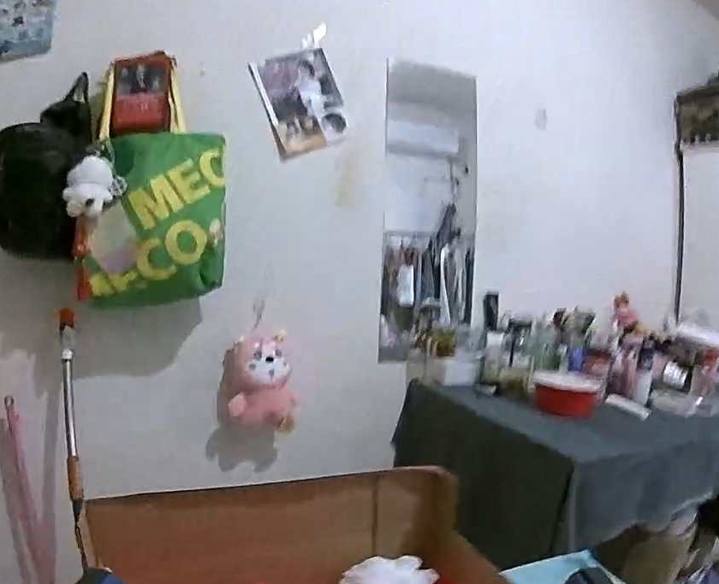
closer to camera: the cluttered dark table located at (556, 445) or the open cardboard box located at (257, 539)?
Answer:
open cardboard box
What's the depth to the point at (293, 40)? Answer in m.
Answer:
1.30
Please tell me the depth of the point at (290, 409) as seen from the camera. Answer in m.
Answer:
1.26
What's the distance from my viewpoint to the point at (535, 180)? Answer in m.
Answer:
1.59
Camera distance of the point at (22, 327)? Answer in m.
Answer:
1.08
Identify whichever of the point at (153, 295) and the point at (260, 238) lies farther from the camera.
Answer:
point at (260, 238)
